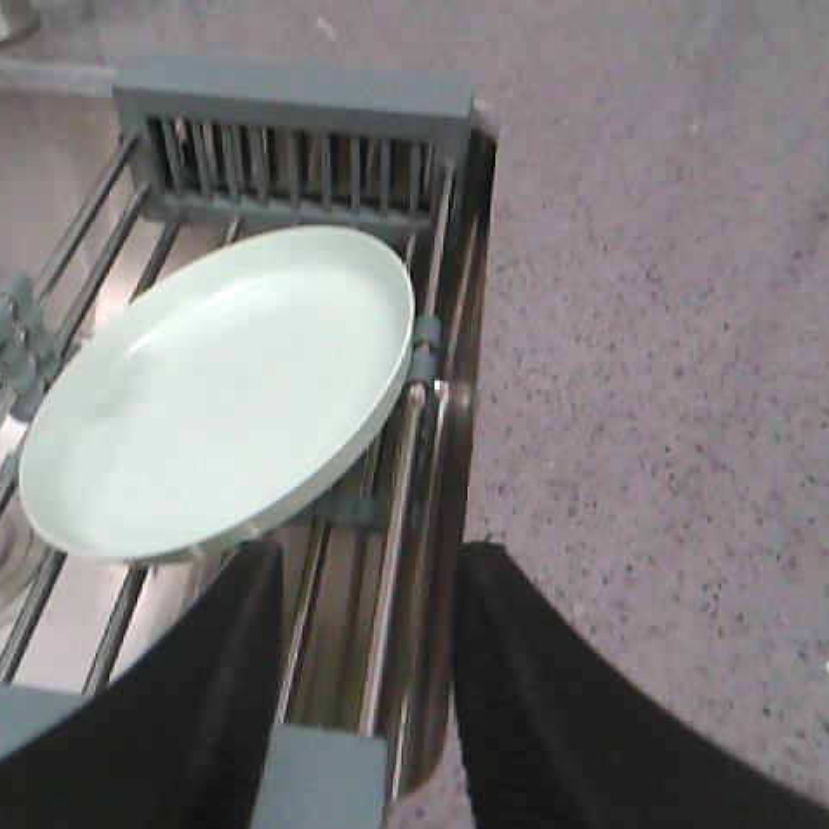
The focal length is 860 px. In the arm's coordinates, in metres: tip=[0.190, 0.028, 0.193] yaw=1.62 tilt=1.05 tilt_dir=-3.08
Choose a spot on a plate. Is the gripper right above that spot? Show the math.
Plate: at (226, 391)
Going straight down, the gripper lands at: (368, 806)
Offset right in the picture ~ -0.063 m
Offset up in the picture ~ 0.183 m
Picture right, in the arm's axes = (cos(yaw), sin(yaw)) = (cos(1.62), sin(1.62)) = (-0.049, 0.999)
Picture up, in the arm's axes = (-sin(yaw), cos(yaw)) = (-0.999, -0.049)
Move = offset right * picture right + offset up * picture up = -0.063 * (-0.049, 0.999) + 0.183 * (-0.999, -0.049) = (-0.180, -0.072) m
Target = tip + move = (0.190, 0.028) + (-0.180, -0.072) = (0.010, -0.044) m
Distance to move = sqrt((-0.180)**2 + (-0.072)**2) = 0.194 m
Lined up (within 0.02 m)? 0.194 >= 0.02, so no
